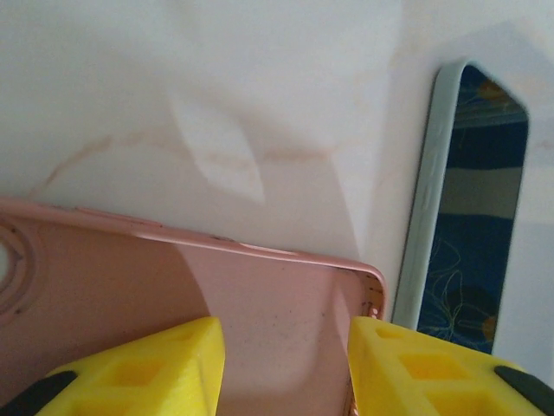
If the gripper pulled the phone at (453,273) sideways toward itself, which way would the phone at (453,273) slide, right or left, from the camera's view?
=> left
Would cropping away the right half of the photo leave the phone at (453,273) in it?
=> no
